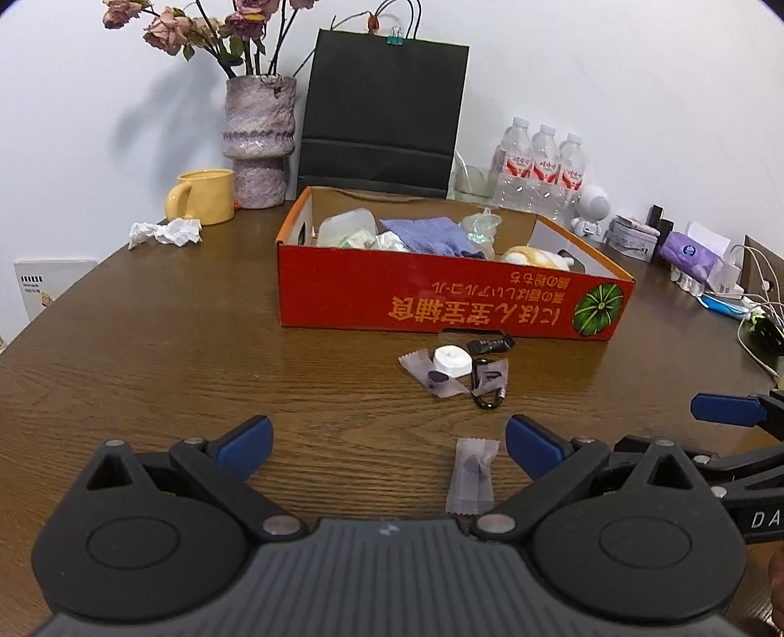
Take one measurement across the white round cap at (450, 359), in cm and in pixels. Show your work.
Actual size ≈ 3.1 cm
Endpoints: (434, 351), (471, 370)
Size in the image = √((471 - 434)² + (370 - 351)²) = 42 px
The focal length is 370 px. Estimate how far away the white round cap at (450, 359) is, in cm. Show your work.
Depth = focal length · actual size / size in the image = 370 · 3.1 / 42 = 27.3 cm
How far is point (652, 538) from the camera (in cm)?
4.5
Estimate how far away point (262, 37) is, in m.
0.40
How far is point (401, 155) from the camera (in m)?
0.56
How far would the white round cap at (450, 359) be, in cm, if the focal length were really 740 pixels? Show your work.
Depth = focal length · actual size / size in the image = 740 · 3.1 / 42 = 54.6 cm
